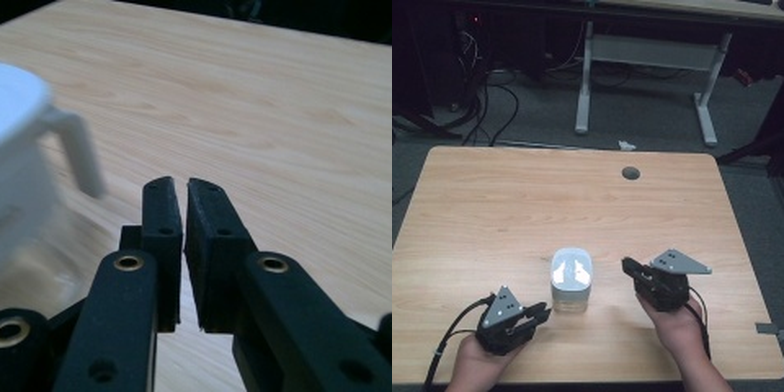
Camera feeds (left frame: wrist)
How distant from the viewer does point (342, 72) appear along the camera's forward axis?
1.265 feet

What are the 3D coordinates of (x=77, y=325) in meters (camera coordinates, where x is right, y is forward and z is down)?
(-0.018, 0.052, 0.020)

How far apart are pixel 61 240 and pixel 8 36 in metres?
0.387

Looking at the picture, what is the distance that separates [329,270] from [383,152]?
127 millimetres

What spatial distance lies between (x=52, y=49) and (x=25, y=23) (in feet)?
0.387

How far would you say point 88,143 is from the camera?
18.4 centimetres

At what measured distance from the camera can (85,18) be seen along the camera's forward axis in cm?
50.3

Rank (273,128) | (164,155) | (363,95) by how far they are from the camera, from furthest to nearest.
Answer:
(363,95) → (273,128) → (164,155)

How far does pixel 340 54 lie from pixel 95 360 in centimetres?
44.5

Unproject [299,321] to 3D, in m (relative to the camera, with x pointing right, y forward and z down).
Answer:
(0.016, 0.057, 0.019)

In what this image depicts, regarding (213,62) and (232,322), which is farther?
(213,62)

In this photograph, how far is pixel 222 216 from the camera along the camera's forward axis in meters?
0.085

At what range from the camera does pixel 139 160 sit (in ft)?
0.930

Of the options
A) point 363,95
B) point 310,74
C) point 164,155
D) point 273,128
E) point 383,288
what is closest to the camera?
point 383,288

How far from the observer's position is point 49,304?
0.196m

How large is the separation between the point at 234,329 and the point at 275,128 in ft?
0.851

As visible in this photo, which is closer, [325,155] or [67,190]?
[67,190]

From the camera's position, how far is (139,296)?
6.1 cm

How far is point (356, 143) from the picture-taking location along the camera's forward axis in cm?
30.2

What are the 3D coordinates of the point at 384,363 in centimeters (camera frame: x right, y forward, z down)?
(2.5, 5.0, 2.2)

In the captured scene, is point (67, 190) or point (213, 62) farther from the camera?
point (213, 62)

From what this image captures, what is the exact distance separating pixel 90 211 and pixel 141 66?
22.2 centimetres

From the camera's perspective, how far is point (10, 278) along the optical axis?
0.677ft
